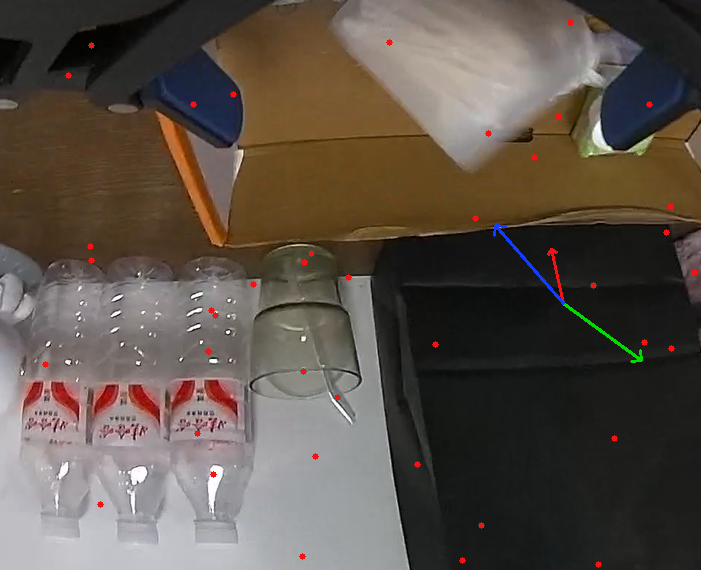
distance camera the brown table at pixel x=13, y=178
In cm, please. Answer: 33cm
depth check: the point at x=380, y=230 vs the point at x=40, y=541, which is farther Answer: the point at x=40, y=541
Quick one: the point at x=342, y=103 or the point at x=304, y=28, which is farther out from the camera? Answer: the point at x=342, y=103
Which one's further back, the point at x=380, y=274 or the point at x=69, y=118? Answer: the point at x=380, y=274
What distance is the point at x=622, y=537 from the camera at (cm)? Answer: 33cm
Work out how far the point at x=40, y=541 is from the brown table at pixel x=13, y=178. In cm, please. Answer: 29cm
